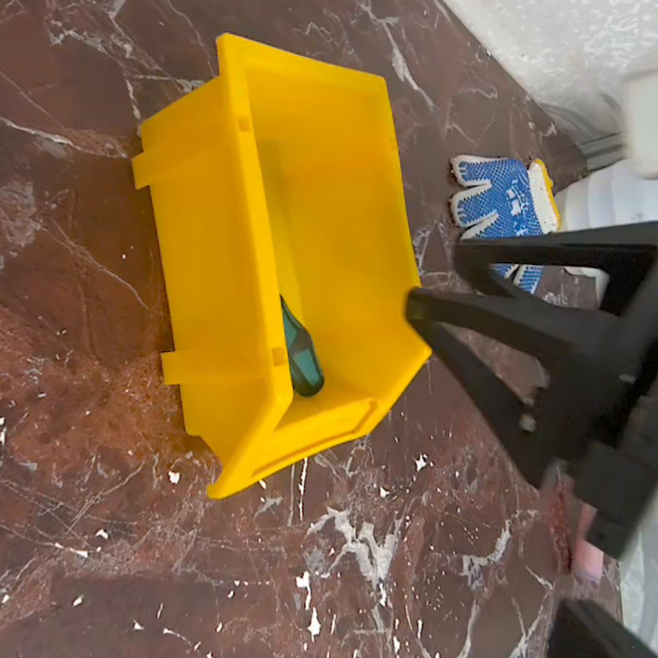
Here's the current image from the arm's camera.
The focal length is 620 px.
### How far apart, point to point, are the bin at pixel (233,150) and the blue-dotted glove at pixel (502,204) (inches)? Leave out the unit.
16.7

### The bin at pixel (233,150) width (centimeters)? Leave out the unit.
12.4

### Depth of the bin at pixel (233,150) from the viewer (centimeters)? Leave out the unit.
24.8

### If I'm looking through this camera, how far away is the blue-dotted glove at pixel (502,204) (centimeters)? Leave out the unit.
59.2

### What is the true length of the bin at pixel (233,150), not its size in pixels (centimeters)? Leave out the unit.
18.5

